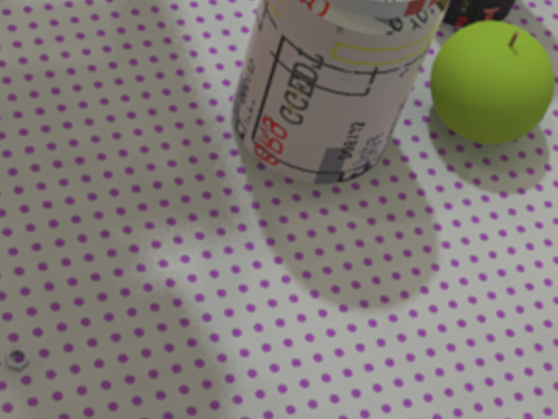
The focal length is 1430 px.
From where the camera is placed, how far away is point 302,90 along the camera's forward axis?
2.211 feet

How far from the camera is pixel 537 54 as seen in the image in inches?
29.03

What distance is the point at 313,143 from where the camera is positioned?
700mm

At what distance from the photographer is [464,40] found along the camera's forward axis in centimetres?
73.9

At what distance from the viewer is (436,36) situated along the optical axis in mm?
811

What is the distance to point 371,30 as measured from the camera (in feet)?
2.080

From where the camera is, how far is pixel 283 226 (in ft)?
2.349

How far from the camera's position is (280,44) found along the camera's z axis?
664 millimetres

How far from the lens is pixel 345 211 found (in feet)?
2.391
